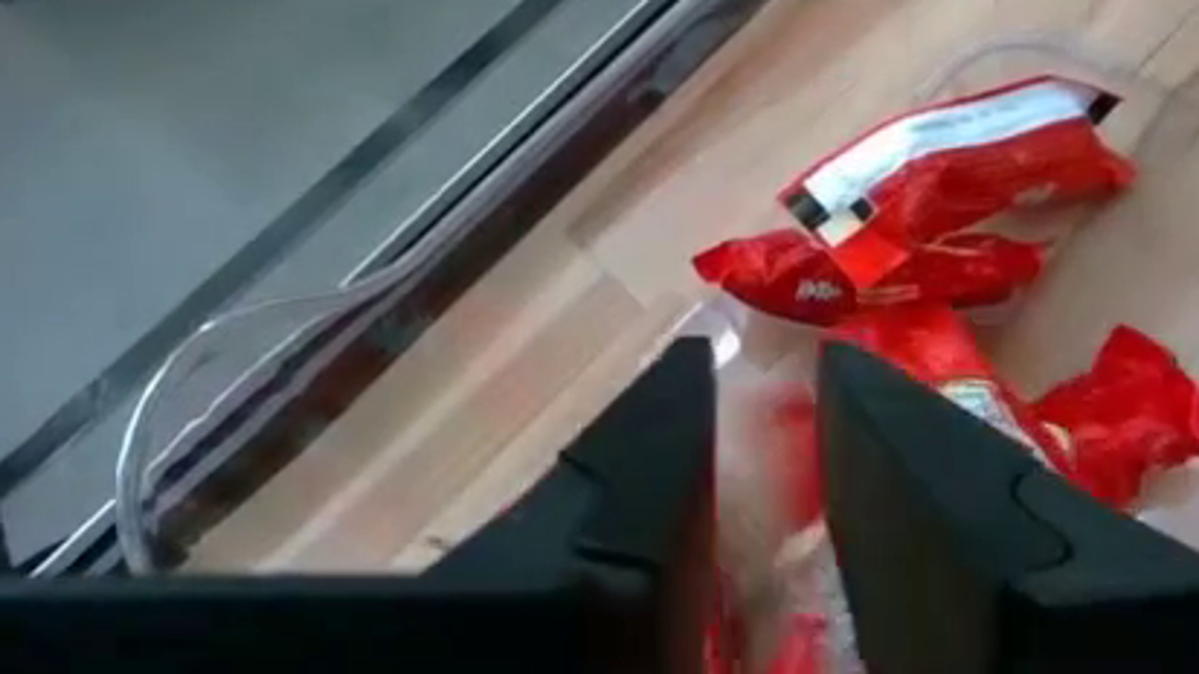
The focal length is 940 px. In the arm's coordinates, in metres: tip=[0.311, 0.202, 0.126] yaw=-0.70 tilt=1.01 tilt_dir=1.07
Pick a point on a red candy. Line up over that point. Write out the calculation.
Red candy: at (796, 672)
Where the gripper would land: (905, 624)
Offset right in the picture: about -0.020 m
Offset up in the picture: about -0.013 m
Picture right, in the arm's axes = (cos(yaw), sin(yaw)) = (cos(-0.70), sin(-0.70)) = (0.765, -0.644)
Picture up, in the arm's axes = (-sin(yaw), cos(yaw)) = (0.644, 0.765)
Move = offset right * picture right + offset up * picture up = -0.020 * (0.765, -0.644) + (-0.013) * (0.644, 0.765) = (-0.024, 0.003) m
New position = tip + move = (0.311, 0.202) + (-0.024, 0.003) = (0.287, 0.205) m
Length of the move = sqrt((-0.024)^2 + 0.003^2) = 0.024 m
Lined up already (within 0.02 m)? 0.024 >= 0.02, so no
